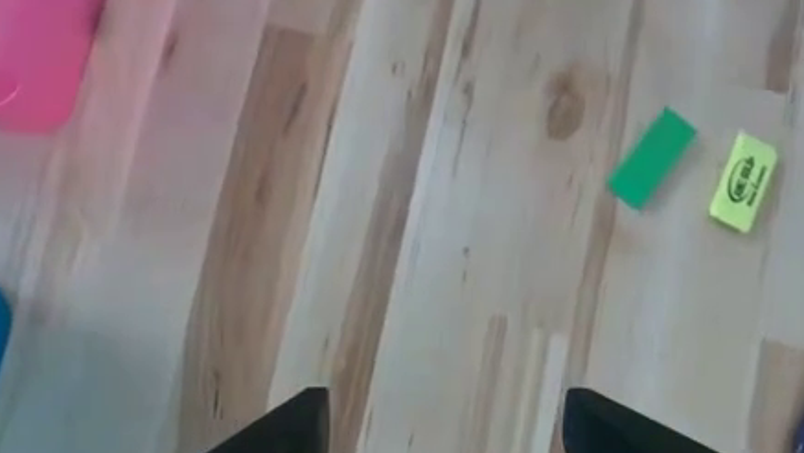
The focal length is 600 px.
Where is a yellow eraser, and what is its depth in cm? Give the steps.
Pixel: (747, 183)
Endpoints: (722, 174), (766, 192)
Apparent size = sqrt((766 - 722)^2 + (192 - 174)^2) = 48 px
True size: about 2.4 cm
Distance = focal length * true size / apparent size = 600 * 2.4 / 48 = 30.0 cm
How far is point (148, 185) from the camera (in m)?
0.279
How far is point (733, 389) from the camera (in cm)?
28.8
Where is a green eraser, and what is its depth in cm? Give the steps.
Pixel: (652, 161)
Endpoints: (622, 198), (682, 118)
Apparent size = sqrt((682 - 622)^2 + (198 - 118)^2) = 100 px
True size: about 5.1 cm
Distance = focal length * true size / apparent size = 600 * 5.1 / 100 = 30.6 cm
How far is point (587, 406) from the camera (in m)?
0.098
